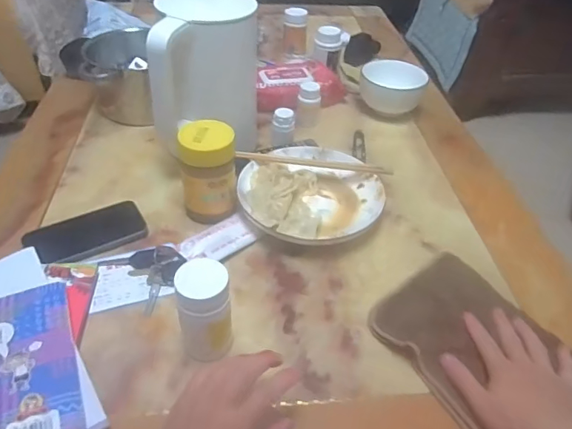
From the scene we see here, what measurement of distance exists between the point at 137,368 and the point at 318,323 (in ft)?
0.654

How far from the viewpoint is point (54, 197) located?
677 millimetres

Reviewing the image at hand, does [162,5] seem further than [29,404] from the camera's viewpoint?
Yes

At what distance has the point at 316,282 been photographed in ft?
1.919

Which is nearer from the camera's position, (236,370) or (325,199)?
(236,370)

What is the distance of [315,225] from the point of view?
621 millimetres

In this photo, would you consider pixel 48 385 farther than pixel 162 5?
No

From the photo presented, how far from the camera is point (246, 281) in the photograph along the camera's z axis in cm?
57.9

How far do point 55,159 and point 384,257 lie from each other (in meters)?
0.530

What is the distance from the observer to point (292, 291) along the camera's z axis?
1.877ft

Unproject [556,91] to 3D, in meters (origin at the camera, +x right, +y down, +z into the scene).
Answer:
(1.022, -0.466, 1.801)

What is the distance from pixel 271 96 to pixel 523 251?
1.606ft

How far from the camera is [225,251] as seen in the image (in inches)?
23.67

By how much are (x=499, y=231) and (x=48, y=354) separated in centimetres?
57.5

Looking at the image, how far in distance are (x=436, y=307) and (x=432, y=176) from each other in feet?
0.918

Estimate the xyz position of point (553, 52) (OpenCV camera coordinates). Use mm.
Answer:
(960, -584, 1715)

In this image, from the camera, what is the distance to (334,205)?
26.69 inches

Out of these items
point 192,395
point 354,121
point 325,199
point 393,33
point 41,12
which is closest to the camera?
point 192,395

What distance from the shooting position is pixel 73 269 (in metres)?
0.557

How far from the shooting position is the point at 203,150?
23.24 inches

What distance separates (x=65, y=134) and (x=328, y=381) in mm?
609

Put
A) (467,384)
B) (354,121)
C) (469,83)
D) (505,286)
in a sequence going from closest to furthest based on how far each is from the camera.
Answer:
1. (467,384)
2. (505,286)
3. (354,121)
4. (469,83)

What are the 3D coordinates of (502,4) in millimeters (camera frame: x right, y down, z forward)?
(723, -701, 1592)
